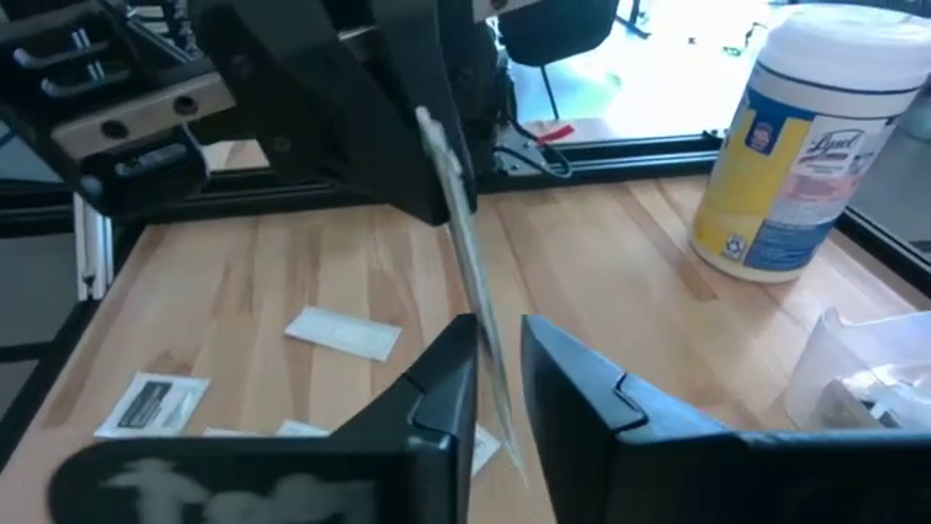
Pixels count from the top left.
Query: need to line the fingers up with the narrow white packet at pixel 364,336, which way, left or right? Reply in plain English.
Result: Left, that's it.
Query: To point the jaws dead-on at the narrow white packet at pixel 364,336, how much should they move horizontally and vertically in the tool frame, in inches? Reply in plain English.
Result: Shift 3.5 in to the left and 5.4 in down.
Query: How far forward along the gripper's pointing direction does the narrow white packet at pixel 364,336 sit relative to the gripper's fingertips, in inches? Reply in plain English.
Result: I'd say 9.3 in.
